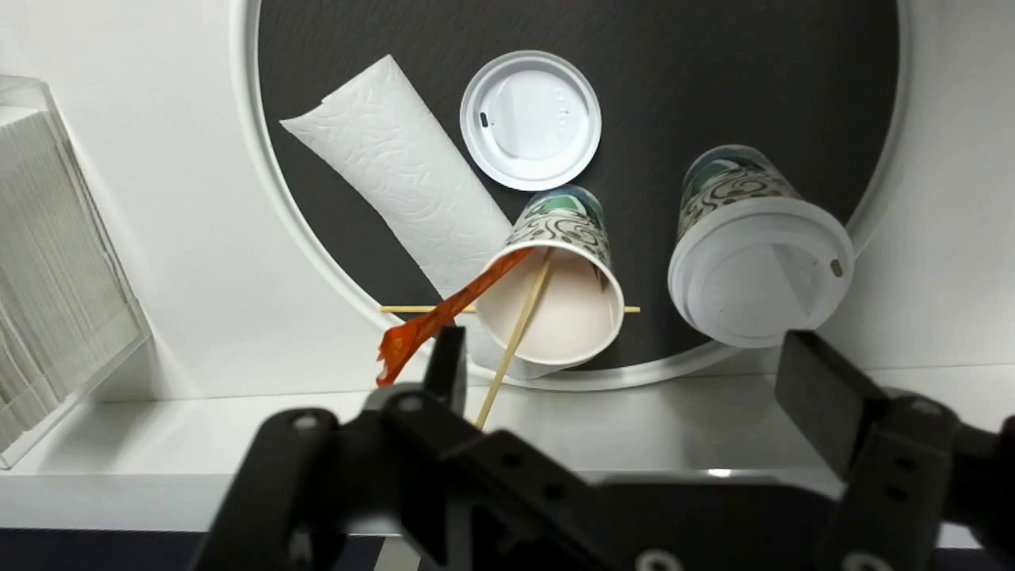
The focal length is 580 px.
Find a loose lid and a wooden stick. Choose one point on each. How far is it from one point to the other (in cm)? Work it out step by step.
Loose lid: pixel (530, 120), depth ≈ 38.8 cm
Wooden stick: pixel (515, 339), depth ≈ 35.9 cm
Difference across the image ≈ 14.5 cm
Depth difference = 38.8 - 35.9 = 2.9 cm
Distance = sqrt(difference across the image^2 + depth difference^2) = sqrt(14.5^2 + 2.9^2) = 14.8 cm
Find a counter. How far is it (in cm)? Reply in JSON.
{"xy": [183, 239], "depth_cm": 50.6}
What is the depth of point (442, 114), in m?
0.392
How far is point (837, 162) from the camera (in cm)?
37.8
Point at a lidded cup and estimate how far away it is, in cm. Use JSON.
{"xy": [756, 243], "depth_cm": 28.1}
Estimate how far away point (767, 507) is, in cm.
9.0
